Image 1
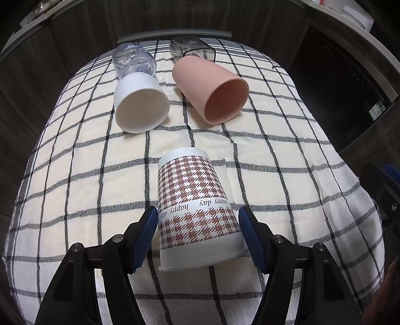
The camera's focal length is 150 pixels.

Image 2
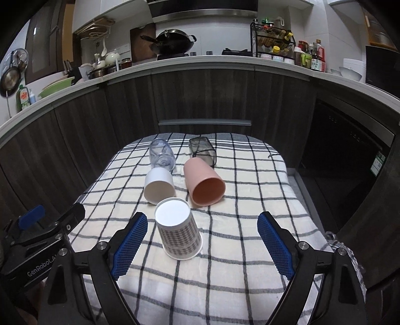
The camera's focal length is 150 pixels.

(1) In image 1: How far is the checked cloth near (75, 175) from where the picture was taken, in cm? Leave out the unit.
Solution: 15.9
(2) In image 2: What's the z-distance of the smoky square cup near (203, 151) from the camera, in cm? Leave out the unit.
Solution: 40.3
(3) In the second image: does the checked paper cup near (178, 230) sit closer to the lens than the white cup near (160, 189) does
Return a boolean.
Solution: True
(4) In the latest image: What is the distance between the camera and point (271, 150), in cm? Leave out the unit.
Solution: 49.3
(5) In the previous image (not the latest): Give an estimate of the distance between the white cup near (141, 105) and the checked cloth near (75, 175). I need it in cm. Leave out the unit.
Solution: 13.0
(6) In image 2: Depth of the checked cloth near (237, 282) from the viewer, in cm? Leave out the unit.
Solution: 18.8
